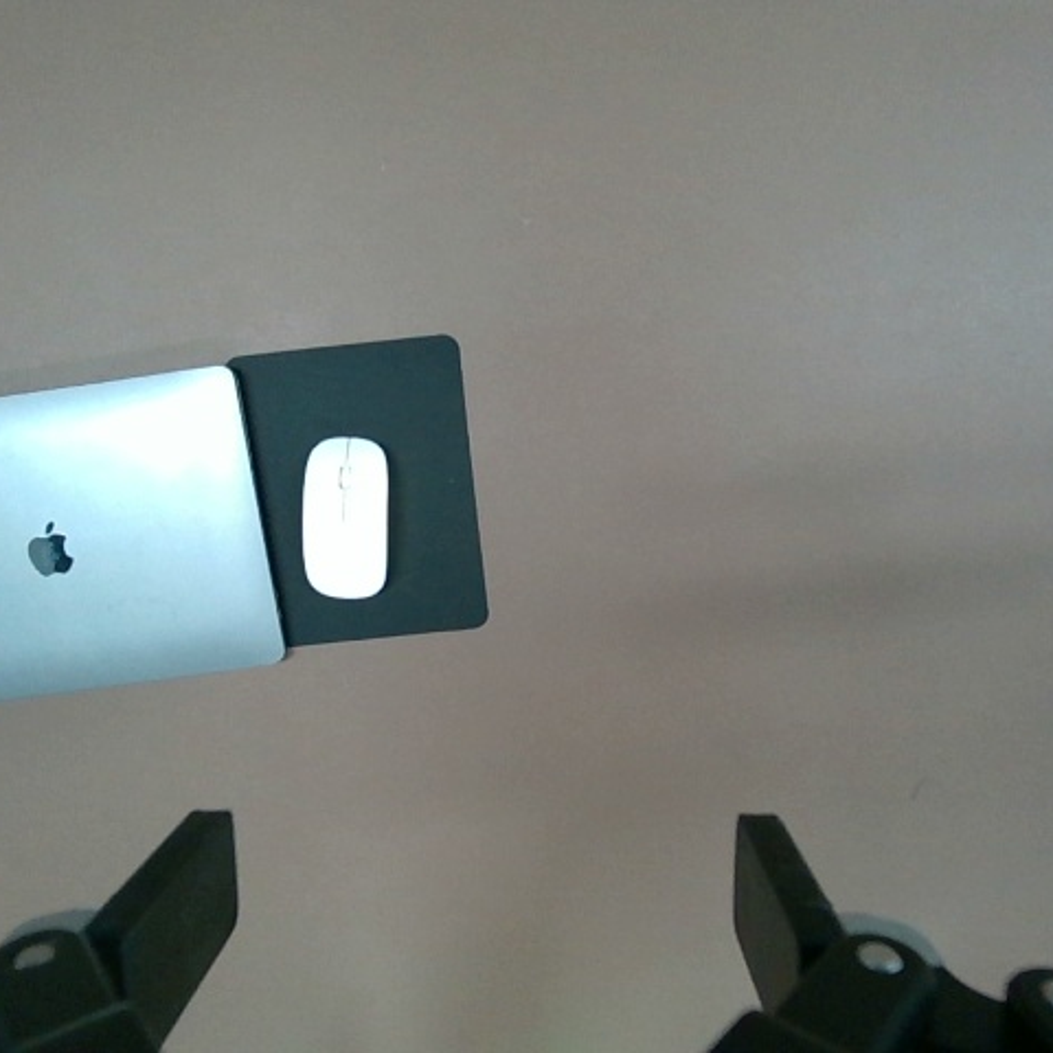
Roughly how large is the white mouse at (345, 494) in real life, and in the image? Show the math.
Physical span ≈ 11.1 cm
Endpoints: (345, 437), (345, 597)
Apparent span = 597 - 437 = 160 px
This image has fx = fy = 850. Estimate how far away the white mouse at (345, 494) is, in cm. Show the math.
Distance from the camera = focal length · physical span / apparent span = 850 · 11.1 / 160 = 59.0 cm
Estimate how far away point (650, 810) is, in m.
0.64
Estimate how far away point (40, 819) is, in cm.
62.8
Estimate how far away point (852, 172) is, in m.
0.57
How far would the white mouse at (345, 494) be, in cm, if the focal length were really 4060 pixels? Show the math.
Distance from the camera = focal length · physical span / apparent span = 4060 · 11.1 / 160 = 281.7 cm
